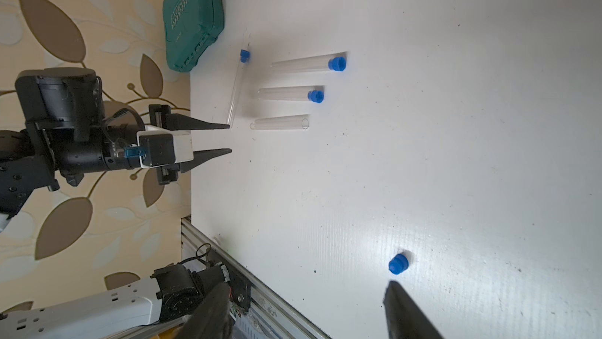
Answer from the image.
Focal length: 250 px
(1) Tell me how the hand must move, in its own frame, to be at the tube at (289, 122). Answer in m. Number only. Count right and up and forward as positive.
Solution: -0.022, -0.043, +0.311
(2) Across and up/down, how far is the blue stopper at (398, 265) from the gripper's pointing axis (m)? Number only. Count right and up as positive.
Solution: +0.101, -0.127
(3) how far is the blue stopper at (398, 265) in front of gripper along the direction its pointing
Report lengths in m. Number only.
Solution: 0.127
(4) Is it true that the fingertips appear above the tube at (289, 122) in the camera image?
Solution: No.
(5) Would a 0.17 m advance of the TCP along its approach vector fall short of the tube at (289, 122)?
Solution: Yes.
